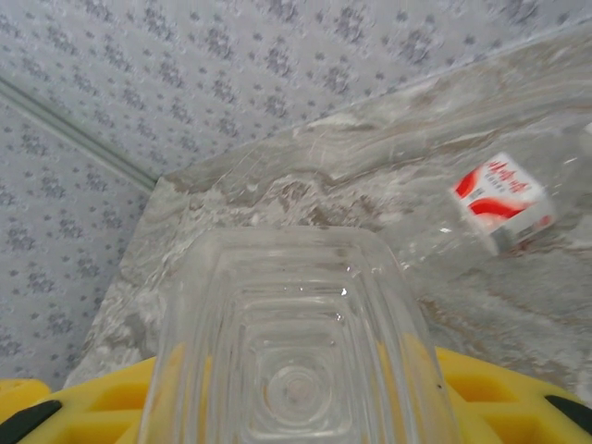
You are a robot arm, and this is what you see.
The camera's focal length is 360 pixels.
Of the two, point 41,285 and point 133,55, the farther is point 41,285.
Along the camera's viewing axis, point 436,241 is 342 mm out.
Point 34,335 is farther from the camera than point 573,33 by 286 mm.
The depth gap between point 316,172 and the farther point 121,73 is 92 mm.
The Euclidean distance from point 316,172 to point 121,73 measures 374 mm.
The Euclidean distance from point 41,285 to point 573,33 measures 876 mm.
